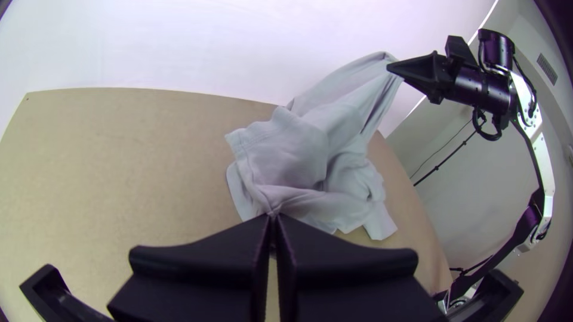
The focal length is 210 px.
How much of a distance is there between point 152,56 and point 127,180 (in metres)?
0.258

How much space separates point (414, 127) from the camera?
45.71 inches

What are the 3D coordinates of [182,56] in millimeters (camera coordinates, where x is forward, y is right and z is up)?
(355, -187, 220)

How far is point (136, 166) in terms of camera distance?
26.2 centimetres

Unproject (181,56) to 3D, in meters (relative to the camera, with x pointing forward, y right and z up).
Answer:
(0.353, -0.188, 0.220)

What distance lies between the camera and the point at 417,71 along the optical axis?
0.211m

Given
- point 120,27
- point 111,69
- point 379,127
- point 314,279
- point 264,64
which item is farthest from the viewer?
point 379,127

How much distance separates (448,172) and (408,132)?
76.4 centimetres

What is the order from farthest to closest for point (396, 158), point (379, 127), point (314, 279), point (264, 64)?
point (379, 127) > point (396, 158) > point (264, 64) > point (314, 279)

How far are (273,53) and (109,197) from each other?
432 mm

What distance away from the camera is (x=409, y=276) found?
0.038 metres

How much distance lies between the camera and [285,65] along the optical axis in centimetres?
46.6

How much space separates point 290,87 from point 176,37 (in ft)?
1.053

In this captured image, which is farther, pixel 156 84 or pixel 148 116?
pixel 156 84

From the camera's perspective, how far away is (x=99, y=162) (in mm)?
230

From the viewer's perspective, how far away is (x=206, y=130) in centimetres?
37.0

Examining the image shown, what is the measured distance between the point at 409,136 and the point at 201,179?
1501 mm

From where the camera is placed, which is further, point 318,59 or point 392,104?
point 392,104

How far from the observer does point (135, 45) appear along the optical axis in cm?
28.5

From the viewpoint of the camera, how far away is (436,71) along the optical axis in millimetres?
187

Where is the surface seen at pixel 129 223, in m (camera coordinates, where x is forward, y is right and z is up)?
(0.212, -0.186, -0.078)

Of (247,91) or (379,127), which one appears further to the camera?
(379,127)

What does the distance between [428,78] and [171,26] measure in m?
0.439
